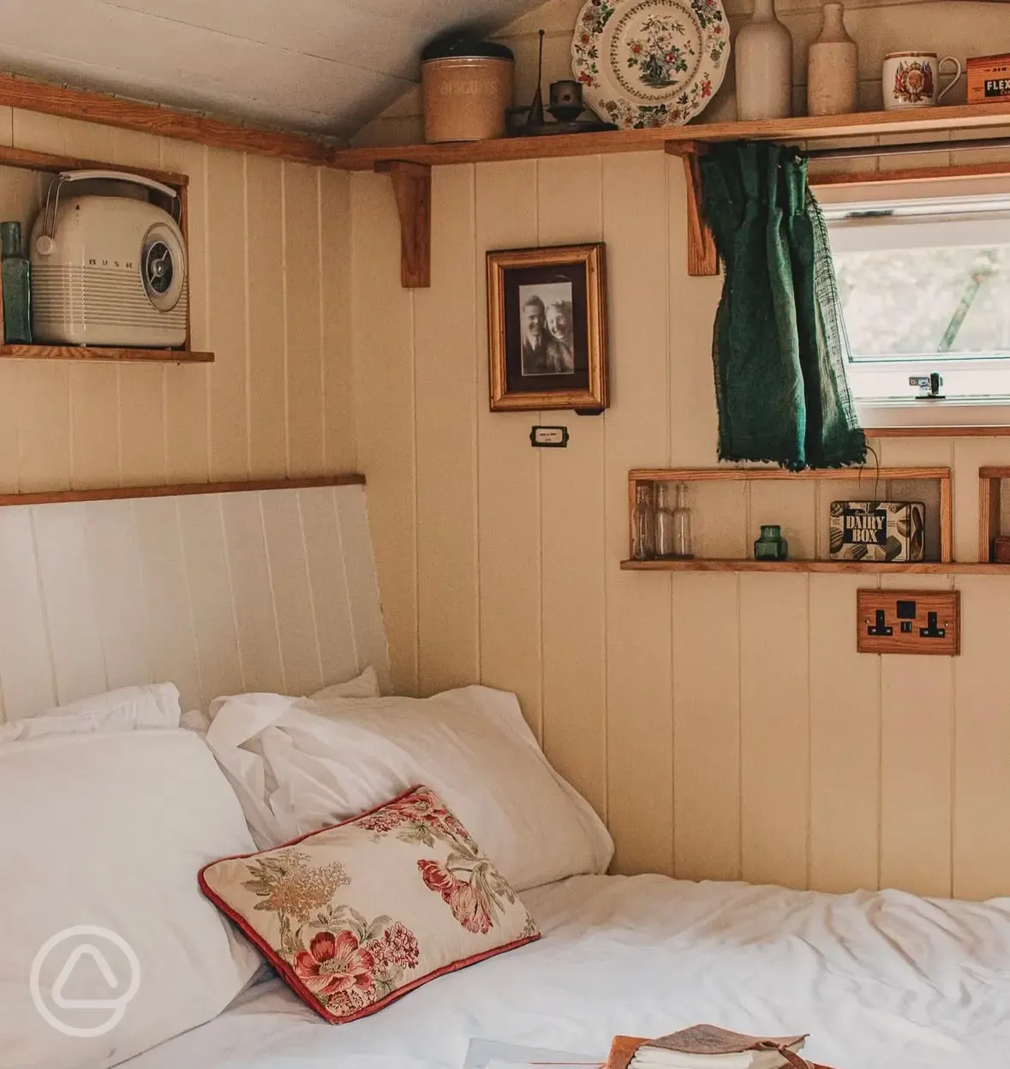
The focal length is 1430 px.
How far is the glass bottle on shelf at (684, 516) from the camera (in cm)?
296.7
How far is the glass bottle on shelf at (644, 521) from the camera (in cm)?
298.0
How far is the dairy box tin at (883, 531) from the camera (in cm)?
280.7
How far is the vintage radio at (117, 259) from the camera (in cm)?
243.2
